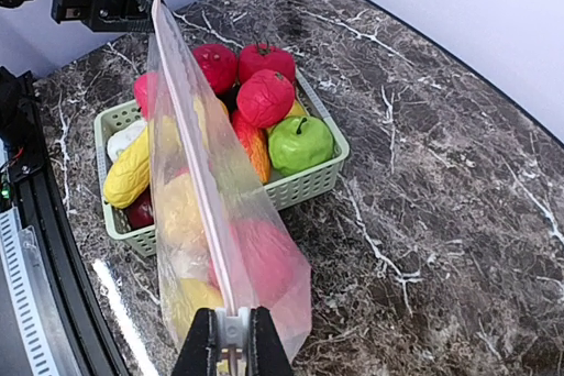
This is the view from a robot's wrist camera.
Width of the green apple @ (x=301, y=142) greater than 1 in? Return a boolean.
True

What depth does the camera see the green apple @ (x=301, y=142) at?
41.7 cm.

